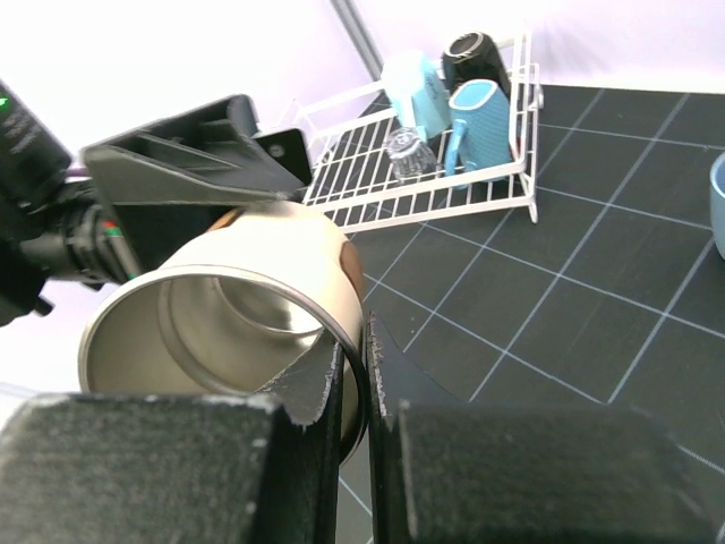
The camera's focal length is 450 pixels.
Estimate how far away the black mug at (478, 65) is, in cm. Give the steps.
True size ≈ 7.7 cm
Edge pixels: (442, 65), (503, 65)
Size in pixels = 503 - 442 = 61 px
Distance from the camera = focal length × true size / size in pixels = 450 × 7.7 / 61 = 56.8 cm
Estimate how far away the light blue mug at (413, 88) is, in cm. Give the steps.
True size ≈ 12.6 cm
Edge pixels: (397, 55), (437, 135)
Size in pixels = √((437 - 397)² + (135 - 55)²) = 89 px
Distance from the camera = focal length × true size / size in pixels = 450 × 12.6 / 89 = 63.7 cm
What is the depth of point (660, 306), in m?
0.424
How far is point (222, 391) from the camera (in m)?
0.160
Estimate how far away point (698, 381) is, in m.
0.376
